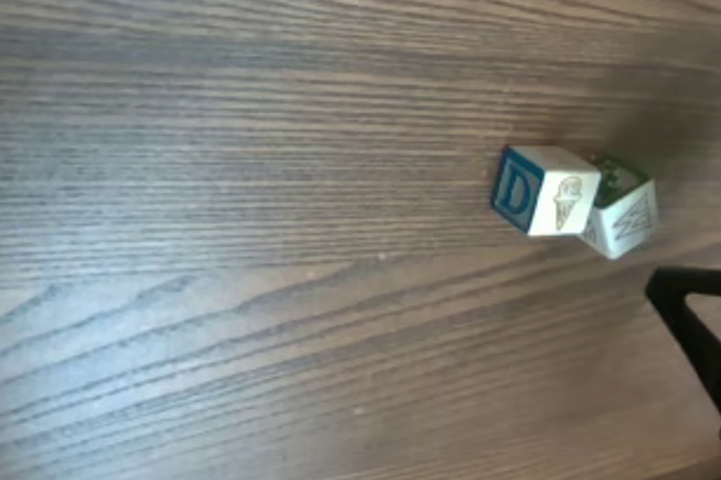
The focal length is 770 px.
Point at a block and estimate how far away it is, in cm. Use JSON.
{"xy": [550, 180], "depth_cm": 30.8}
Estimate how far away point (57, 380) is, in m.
0.286
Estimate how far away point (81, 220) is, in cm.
26.4
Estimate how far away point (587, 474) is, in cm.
46.8
